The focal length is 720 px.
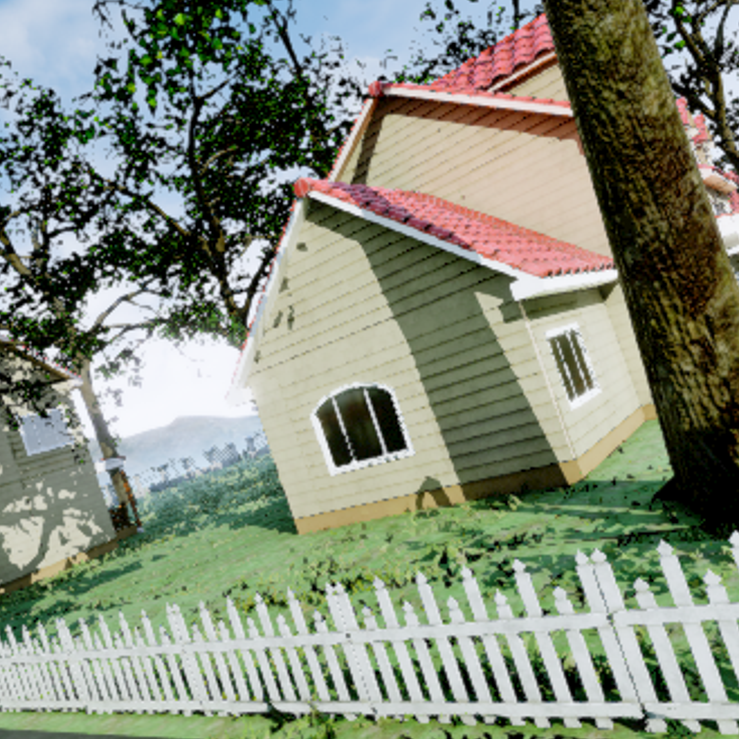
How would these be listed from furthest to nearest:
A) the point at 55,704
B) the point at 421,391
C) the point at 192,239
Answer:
1. the point at 192,239
2. the point at 421,391
3. the point at 55,704

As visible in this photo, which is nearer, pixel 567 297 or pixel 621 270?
pixel 621 270

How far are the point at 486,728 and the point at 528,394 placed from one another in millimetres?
7872

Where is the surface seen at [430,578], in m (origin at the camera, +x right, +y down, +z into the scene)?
(0.68, 2.59, 9.01)

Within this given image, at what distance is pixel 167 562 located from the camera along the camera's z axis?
17.2 m

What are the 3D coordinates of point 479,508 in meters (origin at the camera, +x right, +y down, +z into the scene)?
(1.72, 2.34, 12.36)

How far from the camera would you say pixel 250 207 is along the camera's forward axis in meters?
32.2

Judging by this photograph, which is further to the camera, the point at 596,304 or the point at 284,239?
the point at 596,304

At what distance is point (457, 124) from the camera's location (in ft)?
58.3

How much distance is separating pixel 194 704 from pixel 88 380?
4138 cm

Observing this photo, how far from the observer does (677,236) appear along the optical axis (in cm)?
828

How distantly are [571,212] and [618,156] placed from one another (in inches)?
344

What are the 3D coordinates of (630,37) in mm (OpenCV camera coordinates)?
(2573, -3399, 8210)

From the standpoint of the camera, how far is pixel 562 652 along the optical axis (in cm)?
607

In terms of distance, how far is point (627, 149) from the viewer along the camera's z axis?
8293 mm

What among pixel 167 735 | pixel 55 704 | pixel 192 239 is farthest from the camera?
pixel 192 239

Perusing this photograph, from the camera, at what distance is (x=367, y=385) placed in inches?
552

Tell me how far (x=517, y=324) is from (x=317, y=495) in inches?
212

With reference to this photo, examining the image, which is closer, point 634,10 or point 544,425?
point 634,10

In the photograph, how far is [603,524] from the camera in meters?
9.32

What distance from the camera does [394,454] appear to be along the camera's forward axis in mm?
13916

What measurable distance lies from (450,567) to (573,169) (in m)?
10.6

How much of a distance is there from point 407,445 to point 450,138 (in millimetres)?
8103
